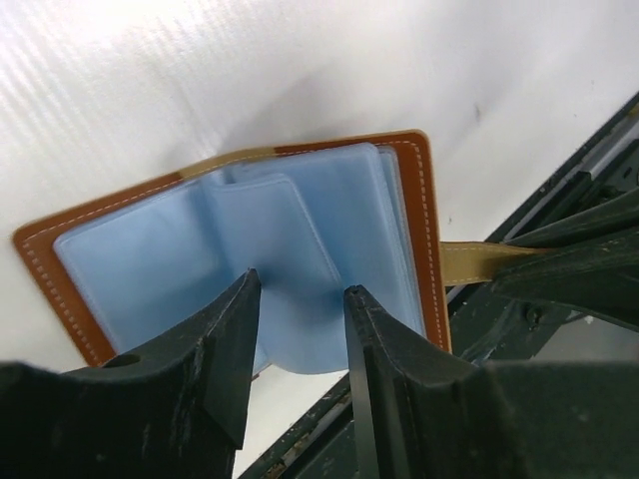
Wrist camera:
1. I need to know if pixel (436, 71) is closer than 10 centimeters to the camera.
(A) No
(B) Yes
A
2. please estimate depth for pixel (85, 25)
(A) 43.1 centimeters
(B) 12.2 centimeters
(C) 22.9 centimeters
B
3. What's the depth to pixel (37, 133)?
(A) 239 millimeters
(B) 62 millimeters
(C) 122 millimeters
C
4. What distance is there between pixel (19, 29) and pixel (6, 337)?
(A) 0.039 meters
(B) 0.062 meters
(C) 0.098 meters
C
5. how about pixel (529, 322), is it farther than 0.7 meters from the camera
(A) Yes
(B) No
B
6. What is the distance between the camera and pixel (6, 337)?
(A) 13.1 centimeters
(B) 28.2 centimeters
A
